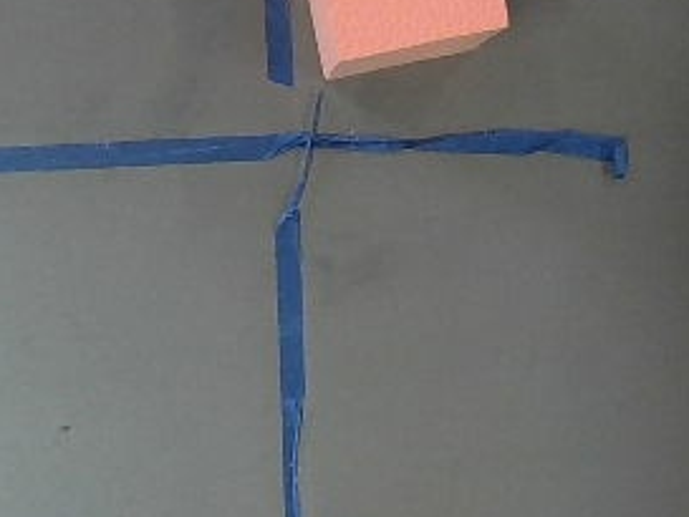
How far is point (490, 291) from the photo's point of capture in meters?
0.47

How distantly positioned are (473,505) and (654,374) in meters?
0.09

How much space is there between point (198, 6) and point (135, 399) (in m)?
0.15

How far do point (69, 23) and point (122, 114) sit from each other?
39 millimetres

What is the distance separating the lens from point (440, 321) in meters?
0.47

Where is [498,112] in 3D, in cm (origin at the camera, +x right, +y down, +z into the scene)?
(5.9, -5.6, 46.6)

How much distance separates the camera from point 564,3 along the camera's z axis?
0.47 metres

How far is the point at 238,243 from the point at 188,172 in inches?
1.33

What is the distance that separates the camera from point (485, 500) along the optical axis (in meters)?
0.48

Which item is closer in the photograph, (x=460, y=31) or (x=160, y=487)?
(x=460, y=31)

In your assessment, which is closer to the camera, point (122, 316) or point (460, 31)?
point (460, 31)

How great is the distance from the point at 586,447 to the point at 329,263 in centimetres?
12.9

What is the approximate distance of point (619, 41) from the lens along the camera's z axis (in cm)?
46.8

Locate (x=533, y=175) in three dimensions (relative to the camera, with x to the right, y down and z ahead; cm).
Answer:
(7.3, -3.2, 46.9)

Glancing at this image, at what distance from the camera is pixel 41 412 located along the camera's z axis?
1.508ft

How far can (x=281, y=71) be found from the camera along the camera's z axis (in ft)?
1.50

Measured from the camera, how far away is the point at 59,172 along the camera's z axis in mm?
454

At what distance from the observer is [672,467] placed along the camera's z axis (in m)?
0.48

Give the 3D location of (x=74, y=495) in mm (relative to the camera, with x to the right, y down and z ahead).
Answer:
(-109, 96, 463)

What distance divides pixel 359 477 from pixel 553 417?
3.22 inches

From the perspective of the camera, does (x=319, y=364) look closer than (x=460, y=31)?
No
